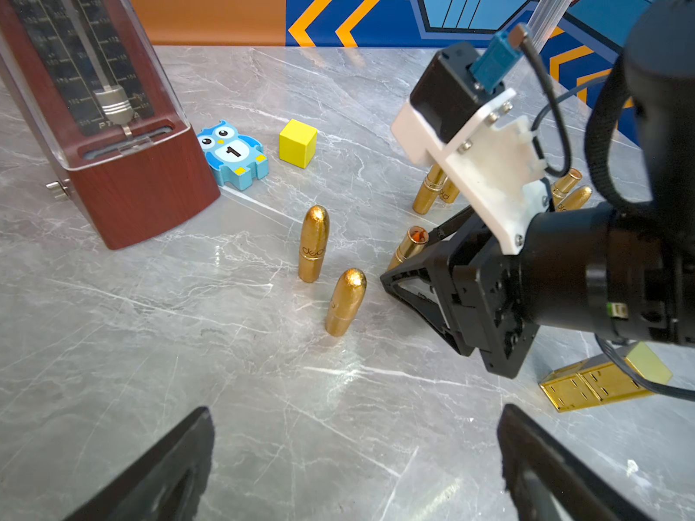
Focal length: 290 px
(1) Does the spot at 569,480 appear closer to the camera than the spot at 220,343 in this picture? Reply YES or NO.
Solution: YES.
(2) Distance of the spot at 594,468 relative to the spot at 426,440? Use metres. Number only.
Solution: 0.129
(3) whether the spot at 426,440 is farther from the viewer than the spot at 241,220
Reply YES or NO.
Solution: NO.
